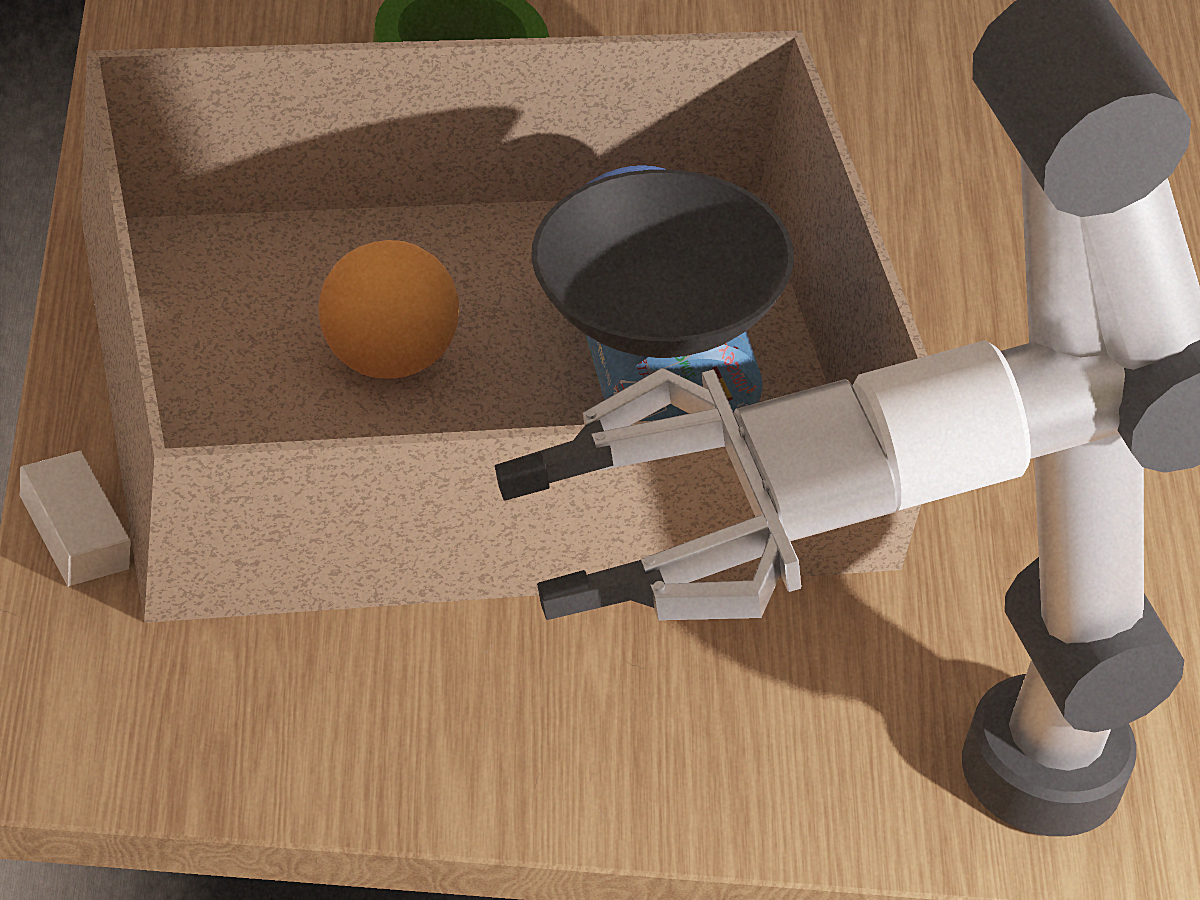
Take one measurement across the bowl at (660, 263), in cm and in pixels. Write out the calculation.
True span ≈ 13.4 cm
Edges: (532, 263), (792, 263)
Span in pixels = 792 - 532 = 260 px
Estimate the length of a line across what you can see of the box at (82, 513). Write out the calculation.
True span ≈ 3.7 cm
Edges: (41, 535), (107, 500)
Span in pixels = √((107 - 41)² + (535 - 500)²) = 75 px
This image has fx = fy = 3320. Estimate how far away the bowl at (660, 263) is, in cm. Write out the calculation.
Depth = focal length · true span / span in pixels = 3320 · 13.4 / 260 = 171.1 cm
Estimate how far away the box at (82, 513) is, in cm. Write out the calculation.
Depth = focal length · true span / span in pixels = 3320 · 3.7 / 75 = 163.8 cm
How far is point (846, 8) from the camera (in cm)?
208.7
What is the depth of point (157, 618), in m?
1.66
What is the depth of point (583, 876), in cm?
159.7
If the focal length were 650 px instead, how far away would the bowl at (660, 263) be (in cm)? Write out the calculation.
Depth = focal length · true span / span in pixels = 650 · 13.4 / 260 = 33.5 cm
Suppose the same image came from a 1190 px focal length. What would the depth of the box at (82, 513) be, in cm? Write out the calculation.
Depth = focal length · true span / span in pixels = 1190 · 3.7 / 75 = 58.7 cm
